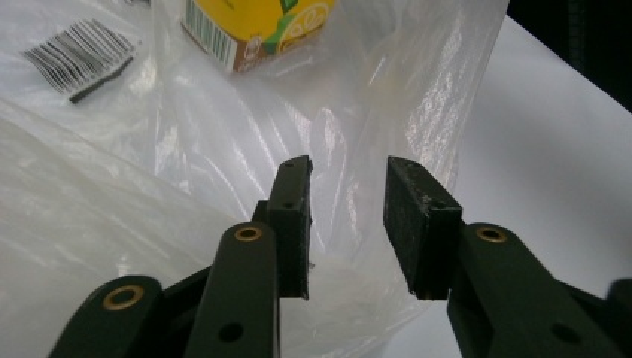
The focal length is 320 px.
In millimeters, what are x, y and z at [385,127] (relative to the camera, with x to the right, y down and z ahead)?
(39, -29, 181)

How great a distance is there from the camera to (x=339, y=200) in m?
0.150

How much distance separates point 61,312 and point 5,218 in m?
0.036

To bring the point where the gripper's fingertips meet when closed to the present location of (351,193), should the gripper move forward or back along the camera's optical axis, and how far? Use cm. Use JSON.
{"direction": "forward", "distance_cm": 4.2}

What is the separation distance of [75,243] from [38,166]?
0.104ft

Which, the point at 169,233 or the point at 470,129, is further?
the point at 470,129

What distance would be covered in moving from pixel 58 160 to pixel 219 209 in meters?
0.059

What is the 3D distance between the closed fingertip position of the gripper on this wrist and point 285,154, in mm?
47

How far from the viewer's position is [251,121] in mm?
150

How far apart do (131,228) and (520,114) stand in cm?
25.7

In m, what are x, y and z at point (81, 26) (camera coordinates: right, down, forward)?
(-0.105, -0.068, 0.143)

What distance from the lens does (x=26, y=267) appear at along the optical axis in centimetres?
10.0

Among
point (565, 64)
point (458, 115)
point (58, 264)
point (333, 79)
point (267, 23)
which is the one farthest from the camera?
point (565, 64)

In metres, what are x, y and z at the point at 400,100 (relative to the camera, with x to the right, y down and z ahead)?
(0.050, -0.047, 0.194)

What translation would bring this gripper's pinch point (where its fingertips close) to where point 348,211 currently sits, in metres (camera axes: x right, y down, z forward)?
(0.005, 0.013, 0.037)

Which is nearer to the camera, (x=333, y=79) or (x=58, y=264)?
(x=58, y=264)

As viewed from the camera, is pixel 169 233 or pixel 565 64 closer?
pixel 169 233

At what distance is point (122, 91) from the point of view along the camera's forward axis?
13.5 cm

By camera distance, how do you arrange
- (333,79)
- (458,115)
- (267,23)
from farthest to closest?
(458,115)
(333,79)
(267,23)

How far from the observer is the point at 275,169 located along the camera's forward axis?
14.5 centimetres

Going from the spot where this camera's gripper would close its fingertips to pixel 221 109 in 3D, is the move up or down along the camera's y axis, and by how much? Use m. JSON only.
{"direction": "up", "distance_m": 0.034}

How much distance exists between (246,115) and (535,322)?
0.132m

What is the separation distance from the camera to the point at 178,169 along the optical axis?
129 millimetres

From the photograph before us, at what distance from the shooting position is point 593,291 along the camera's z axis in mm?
182

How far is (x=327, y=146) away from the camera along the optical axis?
0.160 m

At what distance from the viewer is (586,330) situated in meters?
0.048

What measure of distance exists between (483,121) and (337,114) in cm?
11.2
